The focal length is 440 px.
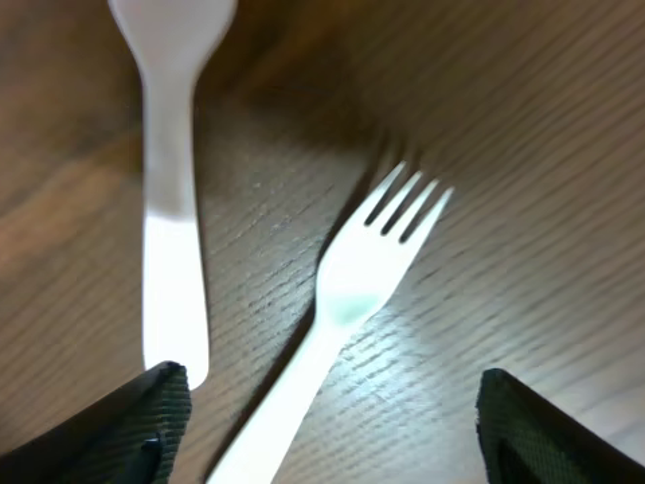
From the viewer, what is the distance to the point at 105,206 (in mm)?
139

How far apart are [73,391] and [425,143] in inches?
6.07

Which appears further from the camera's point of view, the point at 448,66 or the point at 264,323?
the point at 264,323

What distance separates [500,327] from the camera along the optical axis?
0.497 feet

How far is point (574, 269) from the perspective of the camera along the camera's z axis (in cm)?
14.3

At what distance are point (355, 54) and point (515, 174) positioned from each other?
2.38 inches

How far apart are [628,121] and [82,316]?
7.36 inches

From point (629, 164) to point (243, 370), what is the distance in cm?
14.4

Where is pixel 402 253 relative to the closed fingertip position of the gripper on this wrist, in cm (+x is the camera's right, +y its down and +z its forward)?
(2.5, -3.1, 4.7)

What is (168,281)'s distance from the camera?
0.147 m

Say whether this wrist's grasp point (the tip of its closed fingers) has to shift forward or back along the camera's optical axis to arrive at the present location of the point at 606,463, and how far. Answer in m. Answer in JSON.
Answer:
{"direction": "back", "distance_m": 0.036}

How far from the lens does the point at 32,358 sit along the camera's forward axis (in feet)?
0.520

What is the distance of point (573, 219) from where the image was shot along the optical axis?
13.7 cm

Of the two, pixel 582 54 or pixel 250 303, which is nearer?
pixel 582 54

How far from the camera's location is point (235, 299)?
14.9 cm

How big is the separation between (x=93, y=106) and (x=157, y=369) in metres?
0.083

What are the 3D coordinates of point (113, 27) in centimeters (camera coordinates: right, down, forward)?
(-5.8, -6.0, 12.1)

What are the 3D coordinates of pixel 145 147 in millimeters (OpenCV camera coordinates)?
(-53, -29, 132)

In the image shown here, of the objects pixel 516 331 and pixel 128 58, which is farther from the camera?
pixel 516 331

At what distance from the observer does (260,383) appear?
161 mm

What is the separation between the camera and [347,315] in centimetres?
15.0

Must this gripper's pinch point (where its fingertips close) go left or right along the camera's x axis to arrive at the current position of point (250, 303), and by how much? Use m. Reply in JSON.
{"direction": "left", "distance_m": 0.026}

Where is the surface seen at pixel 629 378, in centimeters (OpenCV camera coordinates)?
(11.4, 5.0, 15.8)

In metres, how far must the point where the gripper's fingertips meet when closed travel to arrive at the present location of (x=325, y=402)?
0.073

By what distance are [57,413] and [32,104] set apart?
0.114 meters
